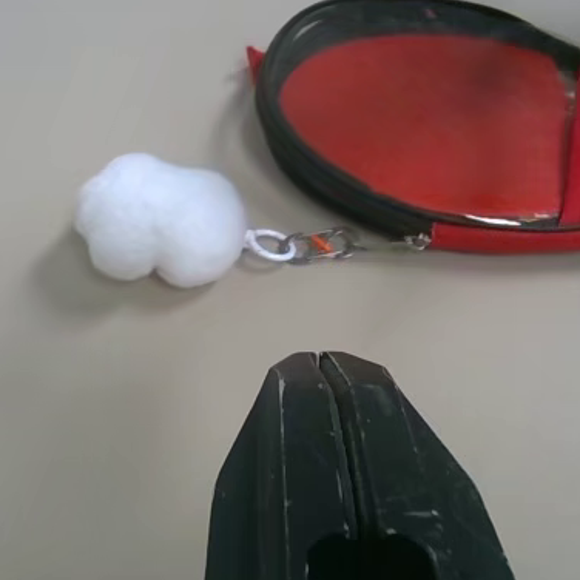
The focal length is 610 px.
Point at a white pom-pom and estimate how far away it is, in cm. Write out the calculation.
Pixel: (150, 213)
Edges: (79, 206), (244, 239)
Span in the image = √((244 - 79)² + (239 - 206)²) = 168 px
Physical span ≈ 6.1 cm
Distance = focal length · physical span / span in the image = 610 · 6.1 / 168 = 22.1 cm
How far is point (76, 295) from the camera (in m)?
0.24
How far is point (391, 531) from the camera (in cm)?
6.0
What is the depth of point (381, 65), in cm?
30.6
